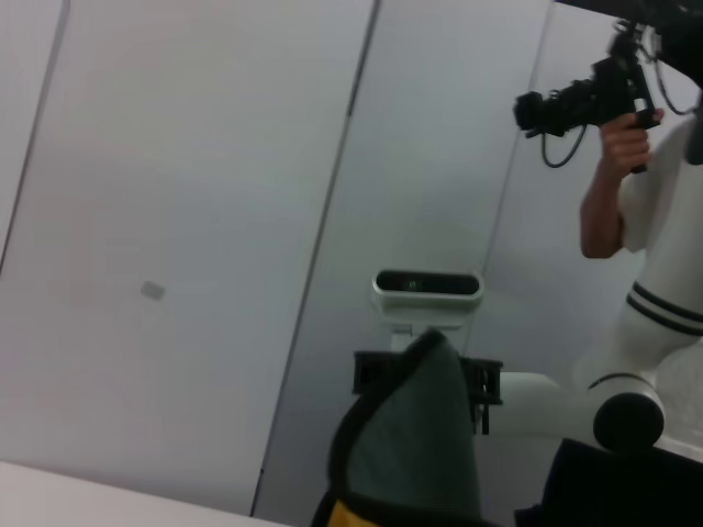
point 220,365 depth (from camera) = 920mm
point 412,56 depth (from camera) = 950mm
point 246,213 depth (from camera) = 910mm
